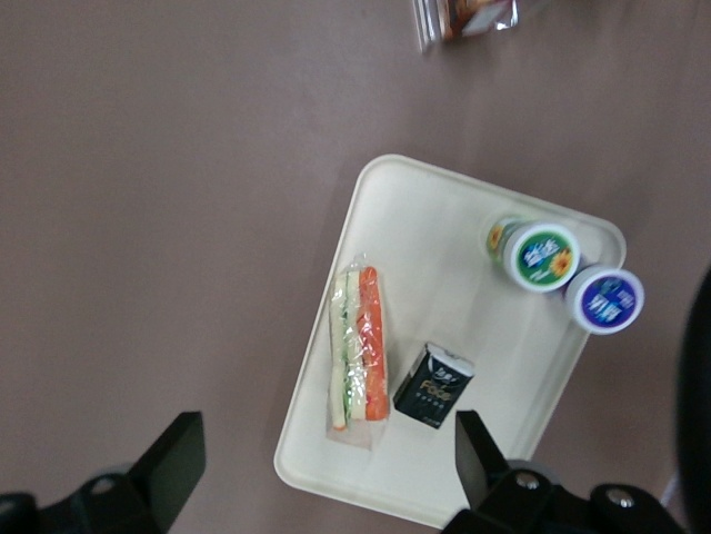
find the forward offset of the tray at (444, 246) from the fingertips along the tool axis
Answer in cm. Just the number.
27.4
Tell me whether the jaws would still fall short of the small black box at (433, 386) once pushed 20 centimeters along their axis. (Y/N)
Y
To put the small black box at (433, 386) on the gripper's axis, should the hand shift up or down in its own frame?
down
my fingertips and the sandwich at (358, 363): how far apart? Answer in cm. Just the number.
22.5
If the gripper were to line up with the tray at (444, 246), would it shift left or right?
right
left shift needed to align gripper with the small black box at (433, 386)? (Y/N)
N
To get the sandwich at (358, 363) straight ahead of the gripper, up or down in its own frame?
down
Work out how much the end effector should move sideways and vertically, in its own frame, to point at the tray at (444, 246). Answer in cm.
right by 9.1 and up by 4.0
